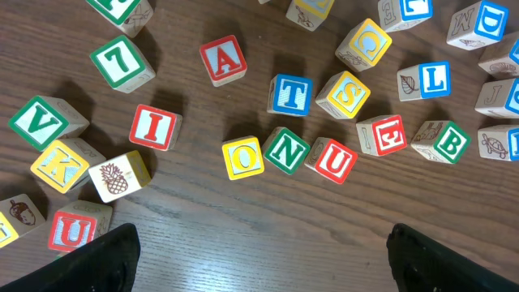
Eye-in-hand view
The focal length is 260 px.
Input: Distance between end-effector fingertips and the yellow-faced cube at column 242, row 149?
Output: 121 millimetres.
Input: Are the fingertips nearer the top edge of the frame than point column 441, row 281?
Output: Yes.
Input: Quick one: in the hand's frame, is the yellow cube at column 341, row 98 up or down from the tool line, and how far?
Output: Up by 11 millimetres.
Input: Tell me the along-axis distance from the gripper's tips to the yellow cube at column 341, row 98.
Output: 145 millimetres.
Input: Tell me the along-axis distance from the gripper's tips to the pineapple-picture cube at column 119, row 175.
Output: 98 millimetres.
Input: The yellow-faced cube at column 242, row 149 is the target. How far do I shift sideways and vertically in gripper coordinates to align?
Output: Left by 15 millimetres, down by 23 millimetres.
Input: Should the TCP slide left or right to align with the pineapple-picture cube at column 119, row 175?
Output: Left.
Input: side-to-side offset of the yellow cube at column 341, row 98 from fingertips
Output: Right by 68 millimetres.
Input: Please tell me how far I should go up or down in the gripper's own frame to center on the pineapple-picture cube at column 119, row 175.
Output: Down by 36 millimetres.
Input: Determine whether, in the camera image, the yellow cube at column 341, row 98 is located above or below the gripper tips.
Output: Above.
